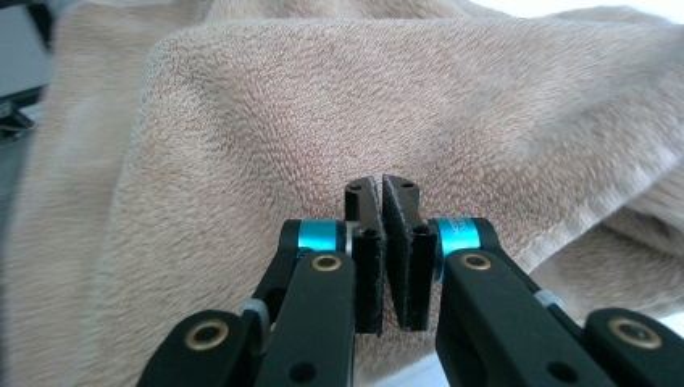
Q1. Of pixel (299,255) and pixel (542,307), which is a longer way from the camera?
A1. Pixel (299,255) sits farther back.

Q2. Need depth of the towel at (386,104) from the camera. A rough figure will do.
A2. Close to 0.21 m.

Q3. Depth order question: does pixel (308,113) come after pixel (526,192) going away from the camera? (yes/no)
A3. Yes.

Q4. how far away is pixel (191,184) from the camera in this shot
A rough figure will do.
A4. Roughly 0.18 m from the viewpoint.

Q5. how far away is pixel (607,165) from the camera in this shot
A rough figure will do.
A5. 0.17 m.

